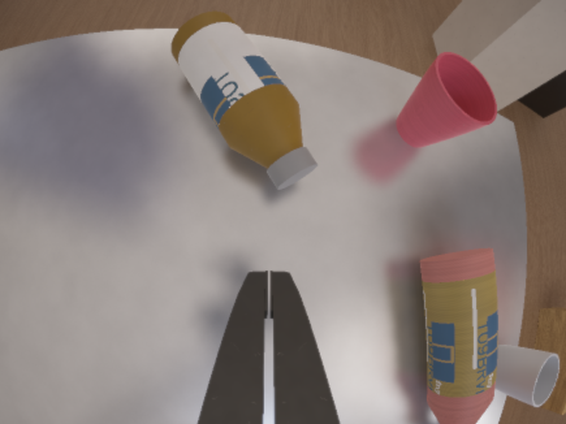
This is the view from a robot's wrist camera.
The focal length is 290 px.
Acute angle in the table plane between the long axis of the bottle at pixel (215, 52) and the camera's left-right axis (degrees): 58
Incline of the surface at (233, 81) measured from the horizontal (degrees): 20
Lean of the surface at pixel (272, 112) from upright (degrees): 63
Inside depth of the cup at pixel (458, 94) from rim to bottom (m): 0.074
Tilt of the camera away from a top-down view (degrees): 14
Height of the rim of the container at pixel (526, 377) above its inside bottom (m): 0.065
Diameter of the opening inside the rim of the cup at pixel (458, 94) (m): 0.055
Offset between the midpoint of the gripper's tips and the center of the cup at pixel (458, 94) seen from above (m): 0.185
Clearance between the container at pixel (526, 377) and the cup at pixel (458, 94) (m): 0.200
